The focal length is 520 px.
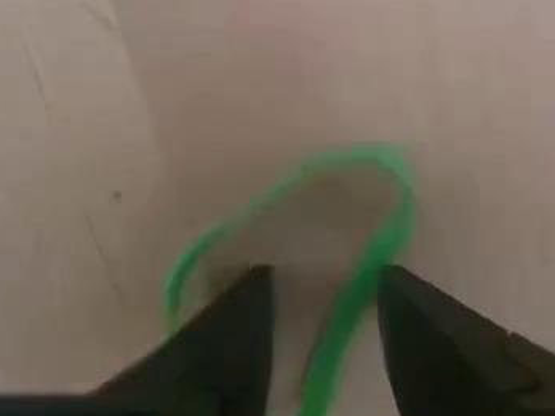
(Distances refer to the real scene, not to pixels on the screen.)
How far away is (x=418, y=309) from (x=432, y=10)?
48mm

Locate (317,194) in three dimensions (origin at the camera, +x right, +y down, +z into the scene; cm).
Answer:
(0.7, -0.2, 9.0)

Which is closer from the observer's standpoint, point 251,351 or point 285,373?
point 251,351

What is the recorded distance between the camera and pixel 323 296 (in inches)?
3.74

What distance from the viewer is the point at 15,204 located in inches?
3.37

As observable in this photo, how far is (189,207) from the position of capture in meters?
0.09

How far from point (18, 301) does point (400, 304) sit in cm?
6.6

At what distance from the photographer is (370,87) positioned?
0.09 meters

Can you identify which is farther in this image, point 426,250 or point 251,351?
point 426,250

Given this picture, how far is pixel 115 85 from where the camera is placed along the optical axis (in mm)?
83

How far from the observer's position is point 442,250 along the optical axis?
95 mm

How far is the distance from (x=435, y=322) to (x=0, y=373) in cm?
7.6

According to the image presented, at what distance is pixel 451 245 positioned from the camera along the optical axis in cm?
9.5

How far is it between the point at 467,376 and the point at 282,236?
3.8 centimetres

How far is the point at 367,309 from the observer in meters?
0.10

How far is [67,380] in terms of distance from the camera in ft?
0.31

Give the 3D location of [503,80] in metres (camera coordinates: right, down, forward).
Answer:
(0.038, -0.022, 0.088)

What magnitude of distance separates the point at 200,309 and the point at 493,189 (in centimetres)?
5.7

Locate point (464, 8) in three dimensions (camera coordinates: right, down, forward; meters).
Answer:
(0.031, -0.033, 0.085)
